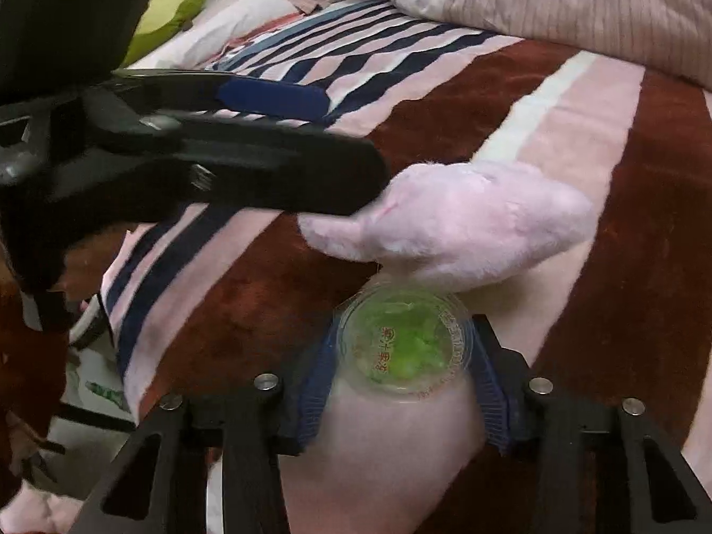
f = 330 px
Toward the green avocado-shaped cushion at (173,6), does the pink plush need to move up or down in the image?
up
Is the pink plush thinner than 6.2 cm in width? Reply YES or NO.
YES
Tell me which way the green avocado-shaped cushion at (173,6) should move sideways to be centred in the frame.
right
